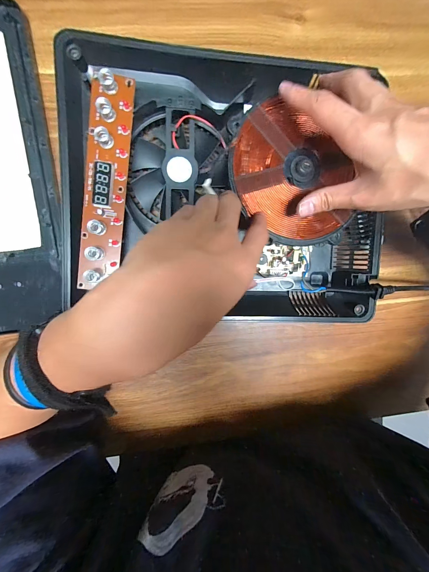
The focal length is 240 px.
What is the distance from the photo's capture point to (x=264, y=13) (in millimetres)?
291

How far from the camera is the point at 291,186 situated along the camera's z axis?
26.3 centimetres

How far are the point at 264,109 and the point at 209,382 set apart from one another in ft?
1.073

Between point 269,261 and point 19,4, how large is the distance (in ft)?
1.267

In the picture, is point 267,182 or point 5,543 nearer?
point 5,543

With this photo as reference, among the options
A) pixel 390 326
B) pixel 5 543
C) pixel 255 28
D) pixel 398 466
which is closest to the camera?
pixel 5 543

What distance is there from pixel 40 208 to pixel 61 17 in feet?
0.682

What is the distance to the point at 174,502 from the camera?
0.726 feet

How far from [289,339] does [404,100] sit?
357 millimetres

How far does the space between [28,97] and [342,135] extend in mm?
328

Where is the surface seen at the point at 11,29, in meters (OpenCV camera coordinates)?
(-0.214, -0.270, 0.255)

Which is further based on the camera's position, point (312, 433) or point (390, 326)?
point (390, 326)

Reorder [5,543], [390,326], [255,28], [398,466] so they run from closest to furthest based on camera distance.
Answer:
1. [5,543]
2. [398,466]
3. [255,28]
4. [390,326]

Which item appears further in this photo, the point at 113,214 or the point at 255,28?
the point at 255,28

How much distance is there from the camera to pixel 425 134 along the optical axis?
6.68 inches

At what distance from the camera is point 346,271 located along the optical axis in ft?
1.008

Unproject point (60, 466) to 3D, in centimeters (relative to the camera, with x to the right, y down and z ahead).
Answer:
(-13.8, 16.2, 21.7)

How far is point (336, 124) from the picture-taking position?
199 millimetres

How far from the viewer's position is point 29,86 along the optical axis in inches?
10.45

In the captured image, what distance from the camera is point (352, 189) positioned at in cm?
21.5

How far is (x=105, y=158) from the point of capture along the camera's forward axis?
240 mm

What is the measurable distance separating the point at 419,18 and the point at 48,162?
19.61 inches

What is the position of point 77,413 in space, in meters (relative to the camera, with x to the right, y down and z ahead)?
(-0.149, 0.138, 0.264)
